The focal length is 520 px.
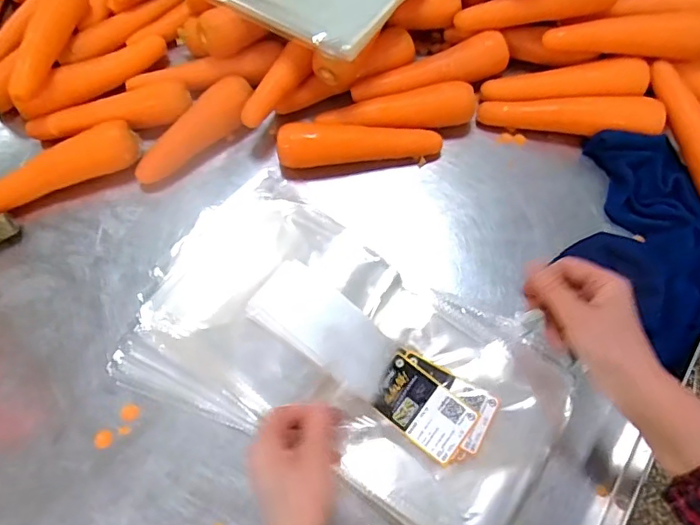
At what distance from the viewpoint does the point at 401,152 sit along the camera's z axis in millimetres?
612

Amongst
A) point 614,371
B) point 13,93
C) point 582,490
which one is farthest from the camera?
point 13,93

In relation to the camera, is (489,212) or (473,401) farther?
(489,212)

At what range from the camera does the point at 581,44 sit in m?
0.626

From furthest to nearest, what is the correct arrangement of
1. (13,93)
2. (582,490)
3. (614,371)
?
(13,93) → (582,490) → (614,371)

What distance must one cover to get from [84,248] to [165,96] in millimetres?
198

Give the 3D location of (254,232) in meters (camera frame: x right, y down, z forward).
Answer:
(-0.104, -0.033, 0.568)

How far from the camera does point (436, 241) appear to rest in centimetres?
56.9

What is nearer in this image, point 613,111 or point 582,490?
point 582,490

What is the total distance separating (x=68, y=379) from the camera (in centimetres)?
53.4

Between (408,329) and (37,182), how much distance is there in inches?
17.19

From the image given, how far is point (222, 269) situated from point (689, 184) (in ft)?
1.707

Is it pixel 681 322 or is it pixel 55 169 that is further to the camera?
pixel 55 169

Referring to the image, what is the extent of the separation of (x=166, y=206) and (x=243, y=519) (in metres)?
0.344

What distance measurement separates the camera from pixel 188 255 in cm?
57.3

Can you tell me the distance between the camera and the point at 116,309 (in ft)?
1.831

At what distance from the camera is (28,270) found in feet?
1.893

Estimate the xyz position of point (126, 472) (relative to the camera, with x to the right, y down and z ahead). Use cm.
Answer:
(-21.7, 20.4, 50.5)

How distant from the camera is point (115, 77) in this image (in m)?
0.629

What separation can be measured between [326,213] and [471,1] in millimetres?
354

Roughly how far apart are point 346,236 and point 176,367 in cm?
21.8

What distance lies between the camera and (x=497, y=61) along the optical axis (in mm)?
632

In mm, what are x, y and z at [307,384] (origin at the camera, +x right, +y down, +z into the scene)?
(-40, 114, 489)
